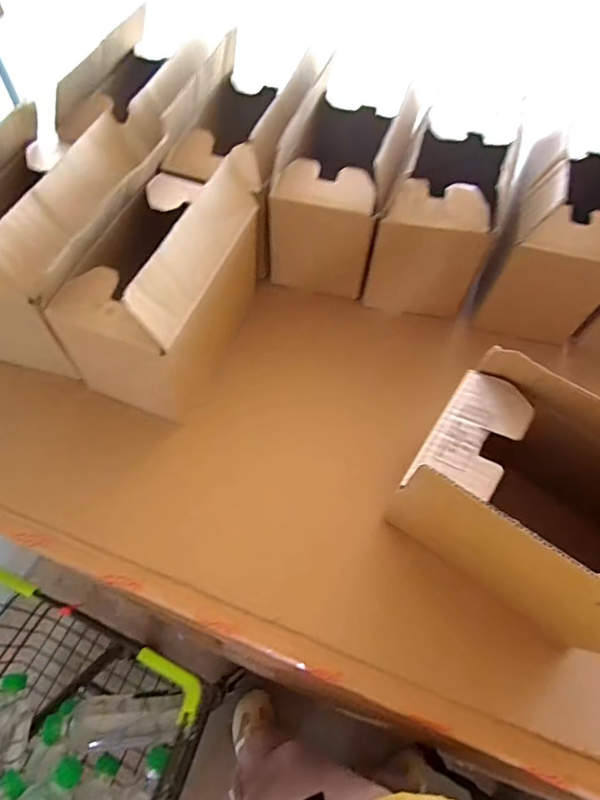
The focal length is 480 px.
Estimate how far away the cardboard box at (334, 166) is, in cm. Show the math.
Edges: (410, 88), (335, 296)
True span ≈ 29.6 cm
Apparent span = √((410 - 335)² + (296 - 88)²) = 221 px
Depth = focal length × true span / apparent span = 480 × 29.6 / 221 = 64.3 cm
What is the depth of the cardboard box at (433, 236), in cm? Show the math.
Edges: (425, 179), (395, 314)
True span ≈ 18.2 cm
Apparent span = √((425 - 395)² + (314 - 179)²) = 138 px
Depth = focal length × true span / apparent span = 480 × 18.2 / 138 = 63.3 cm
